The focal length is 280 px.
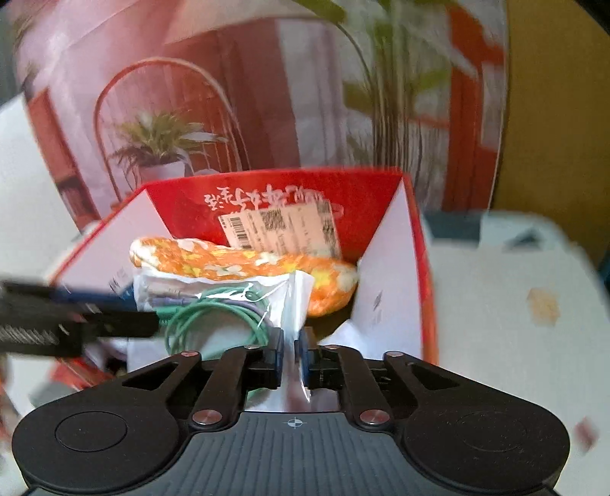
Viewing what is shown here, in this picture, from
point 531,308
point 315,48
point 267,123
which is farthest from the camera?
point 267,123

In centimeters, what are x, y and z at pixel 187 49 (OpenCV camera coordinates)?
(-20.5, -41.9, 40.3)

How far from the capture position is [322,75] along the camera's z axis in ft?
1.358

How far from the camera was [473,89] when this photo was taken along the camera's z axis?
1.153 feet

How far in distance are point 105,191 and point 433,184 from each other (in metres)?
0.862

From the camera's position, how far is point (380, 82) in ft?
1.310

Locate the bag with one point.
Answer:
(214,305)

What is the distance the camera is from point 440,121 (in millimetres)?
414

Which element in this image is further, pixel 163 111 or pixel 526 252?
pixel 163 111

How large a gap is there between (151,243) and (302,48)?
0.404m

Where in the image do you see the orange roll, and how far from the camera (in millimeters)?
[244,263], 295 millimeters

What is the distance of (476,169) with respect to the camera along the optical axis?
0.450 m

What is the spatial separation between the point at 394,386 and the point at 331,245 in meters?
0.246

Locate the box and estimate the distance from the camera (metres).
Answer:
(183,206), 0.328 metres

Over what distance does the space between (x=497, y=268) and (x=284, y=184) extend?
293mm

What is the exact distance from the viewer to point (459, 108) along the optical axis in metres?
0.386

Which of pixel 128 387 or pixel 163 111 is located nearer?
pixel 128 387

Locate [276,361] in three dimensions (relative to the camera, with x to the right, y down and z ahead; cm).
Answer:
(-0.6, 3.3, 9.5)

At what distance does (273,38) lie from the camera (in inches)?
14.84

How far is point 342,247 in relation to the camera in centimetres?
31.1
